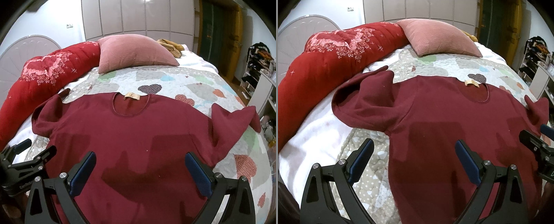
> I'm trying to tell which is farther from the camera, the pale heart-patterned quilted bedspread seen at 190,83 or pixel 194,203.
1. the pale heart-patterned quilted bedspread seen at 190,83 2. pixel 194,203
1. the pale heart-patterned quilted bedspread seen at 190,83
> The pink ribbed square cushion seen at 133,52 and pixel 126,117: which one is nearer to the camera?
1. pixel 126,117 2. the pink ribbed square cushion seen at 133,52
1. pixel 126,117
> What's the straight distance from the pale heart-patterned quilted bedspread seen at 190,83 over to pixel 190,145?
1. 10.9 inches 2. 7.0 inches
1. 10.9 inches
